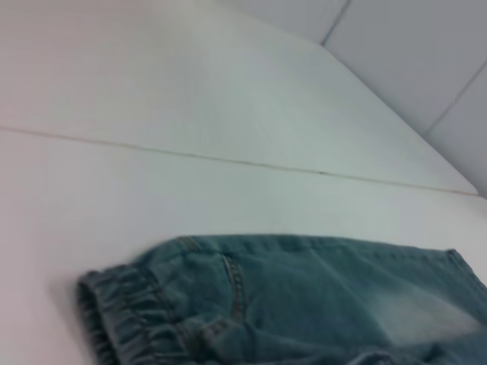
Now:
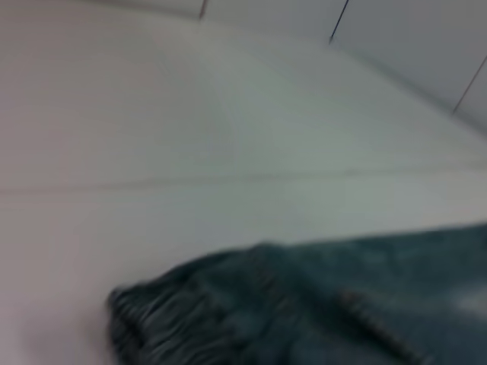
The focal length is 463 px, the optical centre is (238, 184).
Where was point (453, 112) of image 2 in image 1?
[425, 132]
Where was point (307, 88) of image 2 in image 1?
[294, 82]
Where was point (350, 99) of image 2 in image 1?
[333, 100]
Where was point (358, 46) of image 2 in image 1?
[348, 52]
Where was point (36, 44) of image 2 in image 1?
out of view
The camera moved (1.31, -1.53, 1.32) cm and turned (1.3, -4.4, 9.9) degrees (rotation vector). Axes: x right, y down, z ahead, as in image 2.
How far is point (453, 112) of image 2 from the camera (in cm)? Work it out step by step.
In image 1: (425, 132)
Lens distortion: small
Without the rotation = (425, 132) rotated by (-1.3, 4.4, -9.9) degrees = (456, 106)
Parallax in y = 106 - 112 = -6 px, too small to triangulate
Depth ≈ 96.0 cm
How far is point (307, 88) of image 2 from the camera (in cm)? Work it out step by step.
In image 1: (294, 82)
Lens distortion: small
Without the rotation = (294, 82) rotated by (-1.3, 4.4, -9.9) degrees = (312, 81)
Parallax in y = 81 - 88 = -7 px, too small to triangulate
Depth ≈ 79.7 cm
